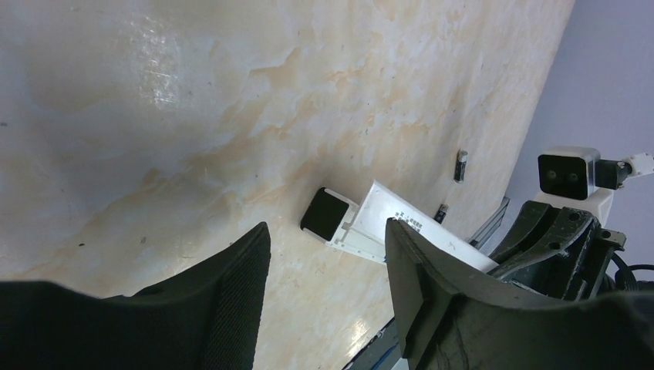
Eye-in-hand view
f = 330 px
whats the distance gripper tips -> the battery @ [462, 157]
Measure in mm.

about 271 mm

